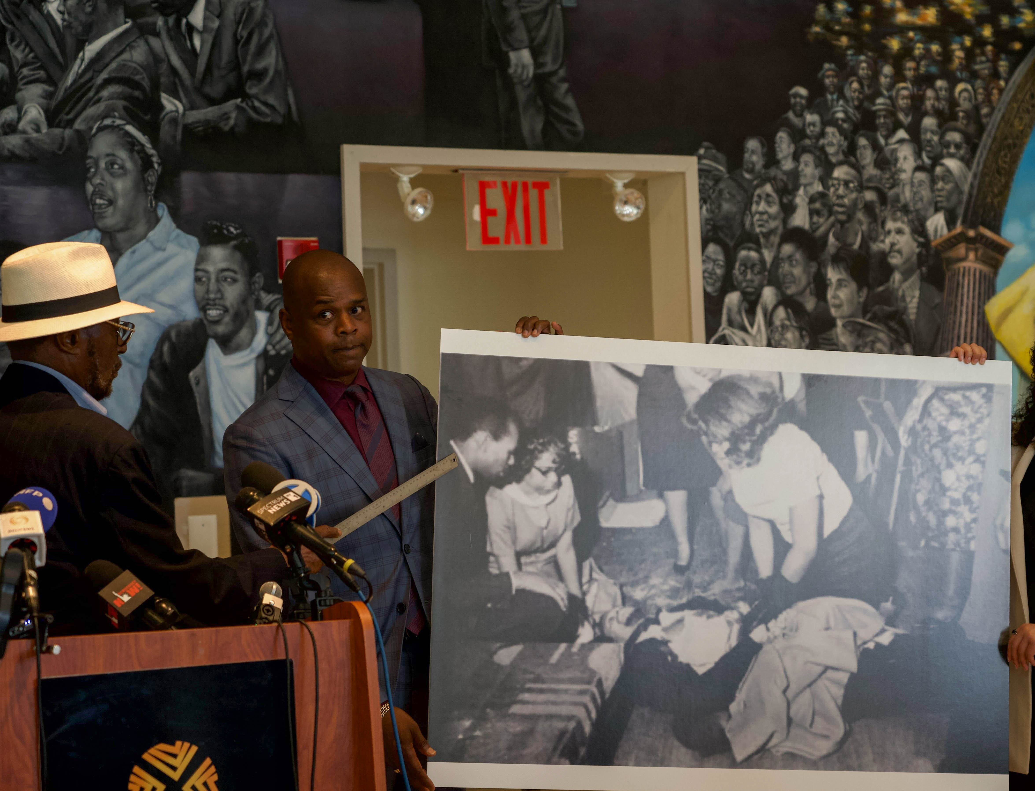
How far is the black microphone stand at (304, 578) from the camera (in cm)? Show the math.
Opposite edges: (298, 545), (303, 620)
True size across the line of sight ≈ 15.4 cm
Size in pixels = √((303 - 298)² + (620 - 545)²) = 75 px
Focal length ≈ 2680 px
Depth = focal length · true size / size in pixels = 2680 · 15.4 / 75 = 550.3 cm
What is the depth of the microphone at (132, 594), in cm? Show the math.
Opposite edges: (88, 564), (175, 628)
True size across the line of sight ≈ 21.7 cm
Size in pixels = √((175 - 88)² + (628 - 564)²) = 108 px
Depth = focal length · true size / size in pixels = 2680 · 21.7 / 108 = 538.5 cm
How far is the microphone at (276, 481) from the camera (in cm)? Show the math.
Opposite edges: (244, 467), (318, 510)
True size across the line of sight ≈ 17.5 cm
Size in pixels = √((318 - 244)² + (510 - 467)²) = 86 px
Depth = focal length · true size / size in pixels = 2680 · 17.5 / 86 = 545.3 cm
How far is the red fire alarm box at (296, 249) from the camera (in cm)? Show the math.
Opposite edges: (281, 237), (281, 282)
True size across the line of sight ≈ 11.9 cm
Size in pixels = 282 - 237 = 45 px
Depth = focal length · true size / size in pixels = 2680 · 11.9 / 45 = 708.7 cm
